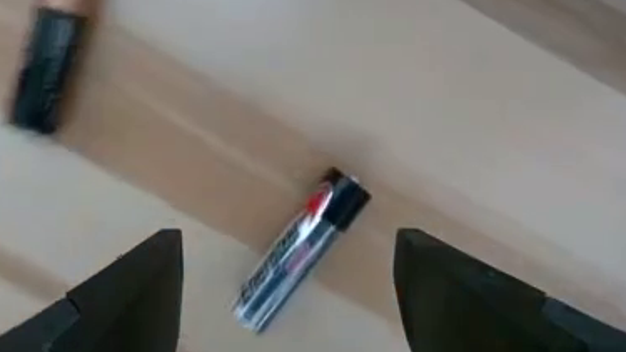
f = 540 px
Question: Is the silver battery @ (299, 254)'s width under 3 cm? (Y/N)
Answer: Y.

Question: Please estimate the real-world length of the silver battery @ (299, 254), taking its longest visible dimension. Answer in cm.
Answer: Approximately 5.0 cm.

